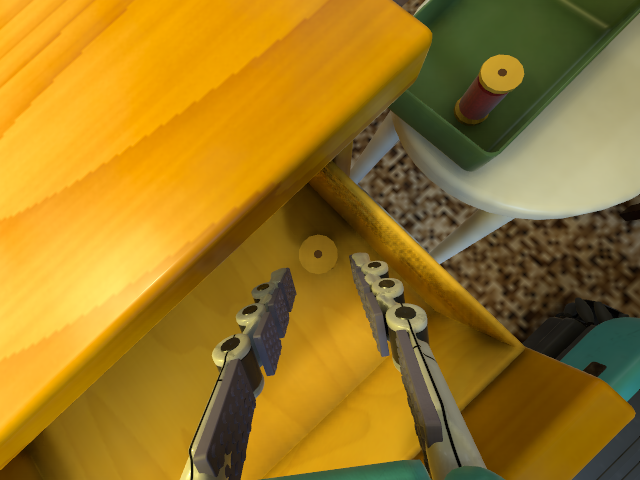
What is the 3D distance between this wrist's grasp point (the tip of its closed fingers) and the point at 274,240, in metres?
0.103

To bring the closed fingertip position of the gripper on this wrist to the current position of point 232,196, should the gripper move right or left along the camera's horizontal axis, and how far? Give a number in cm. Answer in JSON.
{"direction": "left", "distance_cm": 3.0}

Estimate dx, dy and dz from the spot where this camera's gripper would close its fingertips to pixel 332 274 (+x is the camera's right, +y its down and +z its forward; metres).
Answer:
(0.011, 0.003, 0.076)

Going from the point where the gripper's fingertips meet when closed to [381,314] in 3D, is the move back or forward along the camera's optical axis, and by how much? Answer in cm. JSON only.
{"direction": "back", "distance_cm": 5.5}

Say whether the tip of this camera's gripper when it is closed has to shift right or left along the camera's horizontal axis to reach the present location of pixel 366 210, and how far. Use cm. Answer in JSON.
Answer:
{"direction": "right", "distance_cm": 2.8}

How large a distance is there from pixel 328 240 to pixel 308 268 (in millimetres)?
28

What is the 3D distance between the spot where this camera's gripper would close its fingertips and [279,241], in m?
0.100

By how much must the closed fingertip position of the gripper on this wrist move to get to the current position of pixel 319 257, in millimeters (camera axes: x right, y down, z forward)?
(-2, -17, 35)

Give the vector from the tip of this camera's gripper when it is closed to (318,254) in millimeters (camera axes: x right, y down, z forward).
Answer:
(-3, -19, 36)

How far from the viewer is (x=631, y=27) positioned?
0.222 metres

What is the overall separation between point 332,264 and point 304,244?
28mm

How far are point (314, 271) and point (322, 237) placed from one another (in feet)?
0.092

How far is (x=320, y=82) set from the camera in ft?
0.253

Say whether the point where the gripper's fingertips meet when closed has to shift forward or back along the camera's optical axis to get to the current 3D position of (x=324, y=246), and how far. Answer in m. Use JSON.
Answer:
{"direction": "forward", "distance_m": 0.036}

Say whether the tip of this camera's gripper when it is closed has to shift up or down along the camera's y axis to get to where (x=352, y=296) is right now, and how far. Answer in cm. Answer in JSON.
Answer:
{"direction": "down", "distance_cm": 2.4}

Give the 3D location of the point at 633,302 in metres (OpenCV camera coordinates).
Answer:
(0.809, 0.161, 0.583)

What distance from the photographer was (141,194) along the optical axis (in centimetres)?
7.8

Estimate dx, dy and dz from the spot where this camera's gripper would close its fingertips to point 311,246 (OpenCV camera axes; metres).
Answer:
(-0.008, -0.026, 0.037)

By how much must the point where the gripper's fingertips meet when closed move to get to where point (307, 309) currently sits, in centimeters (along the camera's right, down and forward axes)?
(-1.4, 3.7, 7.4)

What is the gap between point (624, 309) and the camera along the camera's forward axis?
0.583 meters
